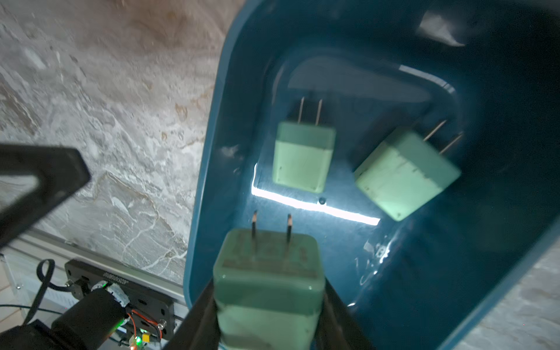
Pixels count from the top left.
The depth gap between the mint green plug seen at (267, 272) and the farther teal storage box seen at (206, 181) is 6 centimeters.
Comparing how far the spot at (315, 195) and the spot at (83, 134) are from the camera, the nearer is the spot at (315, 195).
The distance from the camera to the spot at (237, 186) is 18 centimeters.
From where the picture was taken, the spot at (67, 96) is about 23 centimeters away.
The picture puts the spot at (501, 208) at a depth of 10 centimeters.
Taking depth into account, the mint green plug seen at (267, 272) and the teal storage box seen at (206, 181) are 7 centimeters apart.
